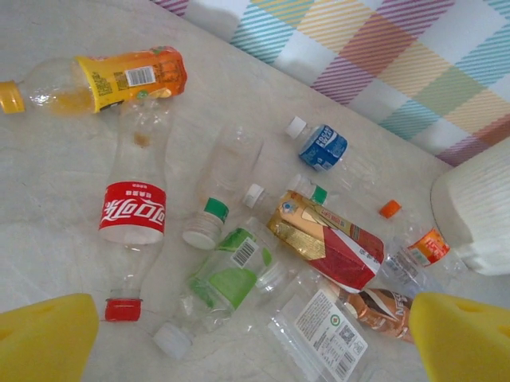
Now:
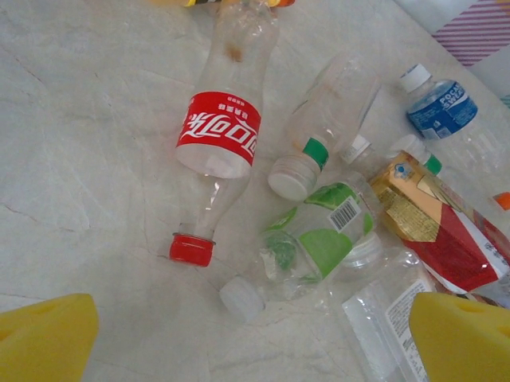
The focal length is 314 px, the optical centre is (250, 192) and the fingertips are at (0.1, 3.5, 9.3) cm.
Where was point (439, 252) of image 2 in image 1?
[331, 264]
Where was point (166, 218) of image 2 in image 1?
[101, 288]
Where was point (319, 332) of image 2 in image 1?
[251, 353]
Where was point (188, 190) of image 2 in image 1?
[117, 261]
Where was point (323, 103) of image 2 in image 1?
[216, 169]
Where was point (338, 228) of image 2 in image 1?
[240, 265]
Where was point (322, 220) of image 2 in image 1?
[226, 262]
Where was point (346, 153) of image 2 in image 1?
[246, 200]
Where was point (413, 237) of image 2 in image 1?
[310, 257]
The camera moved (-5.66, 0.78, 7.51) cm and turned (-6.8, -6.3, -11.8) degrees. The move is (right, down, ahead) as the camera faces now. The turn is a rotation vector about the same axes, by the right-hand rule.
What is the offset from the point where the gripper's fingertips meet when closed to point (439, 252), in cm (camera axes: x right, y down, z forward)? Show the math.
In image 1: (331, 264)
Lens distortion: small
Corrected for the turn = (331, 264) rotated by (6.8, 6.3, 11.8) degrees = (353, 246)
Disparity in x = 353 − 439 = -86 px
Pixels from centre = 353 − 250 = 103 px
Depth = (focal length × move right − pixels from centre × move ahead) ÷ disparity = (314 × (-5.66) − 103 × 7.51) ÷ (-86) = (-1777.24 − 773.53) ÷ (-86) = -2550.77 ÷ (-86) = 29.7 cm
Right of the camera ≈ 18.1 cm
Down from the camera ≈ 5.8 cm
From the fingertips = (right, down, depth) − fingertips = (18.1, 5.8, 29.7) − (0.1, 3.5, 9.3) = (18.0, 2.3, 20.4) cm
Between the fingers? no
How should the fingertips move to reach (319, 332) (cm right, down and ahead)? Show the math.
In image 1: (251, 353)
Lens distortion: small
Corrected for the turn = (251, 353) rotated by (6.8, 6.3, 11.8) degrees = (257, 309)
Disparity in x = 257 − 319 = -62 px
Pixels from centre = 257 − 250 = 7 px
Depth = (focal length × move right − pixels from centre × move ahead) ÷ disparity = (314 × (-5.66) − 7 × 7.51) ÷ (-62) = (-1777.24 − 52.57) ÷ (-62) = -1829.81 ÷ (-62) = 29.5 cm
Right of the camera = (x − centre x) × depth ÷ focal length = (319 − 250) × 29.5 ÷ 314 = 6.5 cm
Down from the camera = (y − centre y) × depth ÷ focal length = (332 − 192) × 29.5 ÷ 314 = 13.2 cm
From the fingertips = (right, down, depth) − fingertips = (6.5, 13.2, 29.5) − (0.1, 3.5, 9.3) = (6.4, 9.7, 20.2) cm
Between the fingers? no
